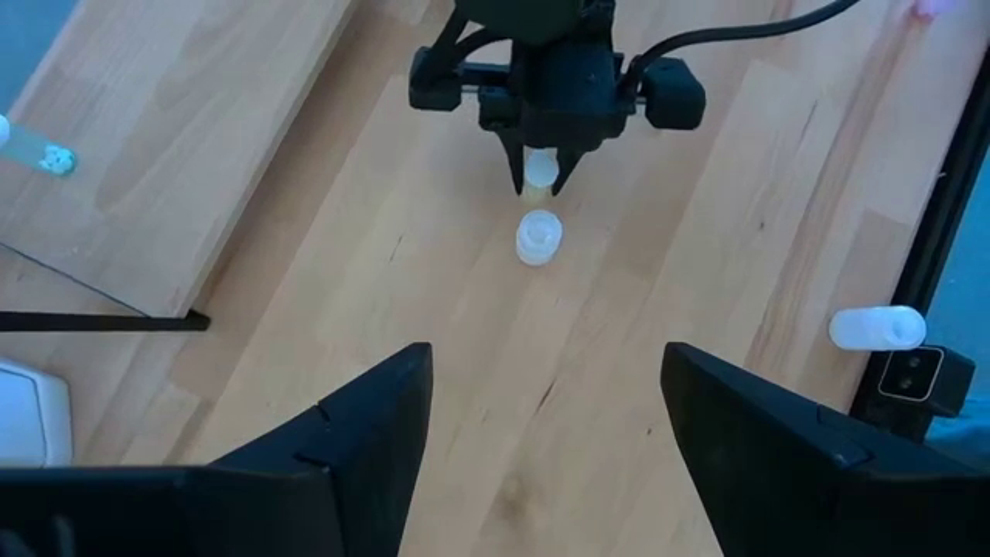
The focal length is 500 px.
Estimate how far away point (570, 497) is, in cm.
39.9
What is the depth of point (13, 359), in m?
0.41
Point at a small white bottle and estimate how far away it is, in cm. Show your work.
Location: (874, 330)
Opposite edges: (877, 307), (877, 350)
Span in pixels = 350 - 307 = 43 px
True span ~ 3.2 cm
Distance = focal length * true span / span in pixels = 500 * 3.2 / 43 = 37.2 cm
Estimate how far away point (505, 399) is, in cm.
40.8
